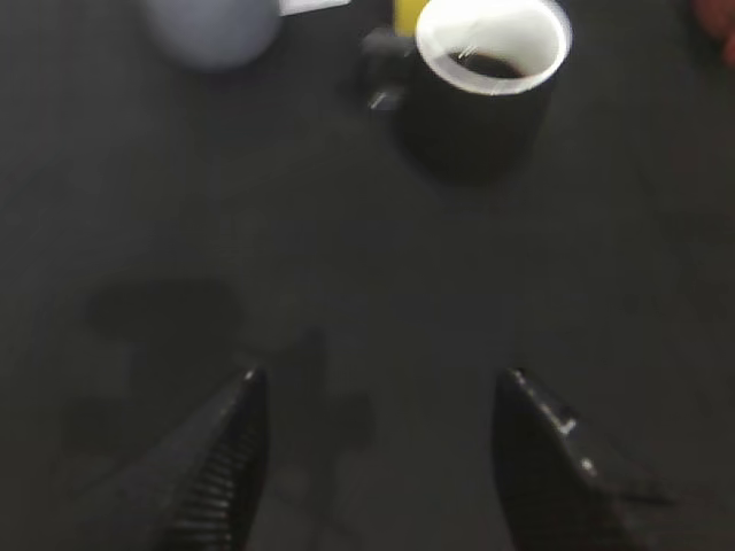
What's the range from the camera to the black cup at (488,86)? No need to be exact.
Answer: ~31 centimetres
What's the range from the camera to pixel (130,409)? No need to be exact.
Answer: ~30 centimetres
What's the range from the camera to pixel (481,490)? No need to be exact.
Answer: ~29 centimetres
What's the range from the camera to pixel (129,30)? No need to be exact.
Answer: ~41 centimetres
What's the range from the camera to pixel (285,107)? No need to be exact.
Answer: ~39 centimetres
What's the range from the camera to pixel (403,250)? No need to be exact.
Answer: ~34 centimetres
I'd like the distance from the camera to pixel (209,105). No need to be exact.
Answer: ~39 centimetres
What depth does the camera see pixel (167,183) at? No need to be exact.
Answer: ~36 centimetres
